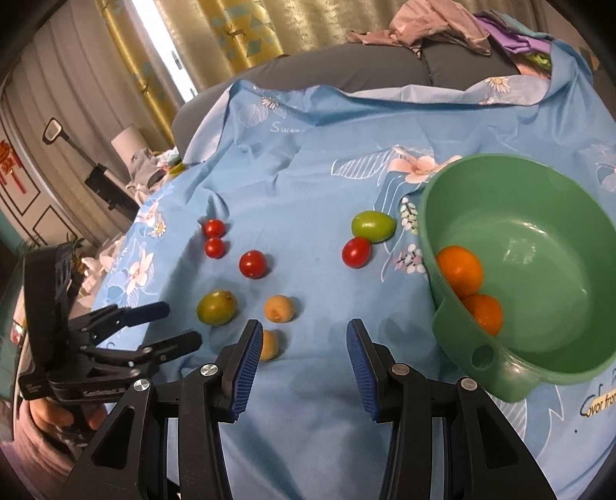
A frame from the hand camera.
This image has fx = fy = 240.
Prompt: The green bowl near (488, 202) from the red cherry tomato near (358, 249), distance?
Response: 14.7 centimetres

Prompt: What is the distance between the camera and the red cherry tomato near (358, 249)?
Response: 21.5 centimetres

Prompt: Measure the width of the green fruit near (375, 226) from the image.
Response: 4.2 centimetres

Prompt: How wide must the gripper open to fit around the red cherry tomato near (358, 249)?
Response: 2.6 centimetres

